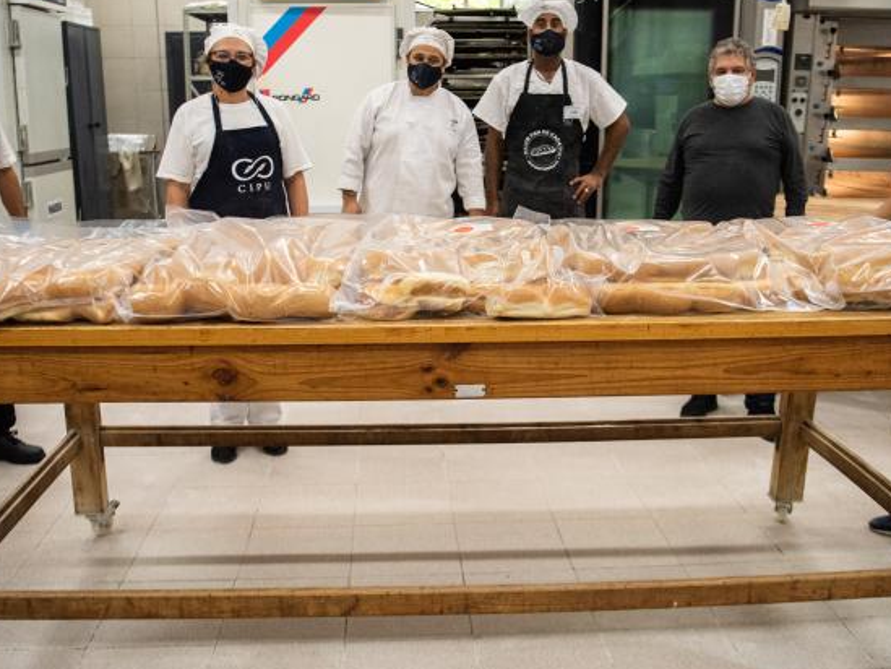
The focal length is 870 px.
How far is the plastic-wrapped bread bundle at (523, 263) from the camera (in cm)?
165.7
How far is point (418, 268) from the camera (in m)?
1.620
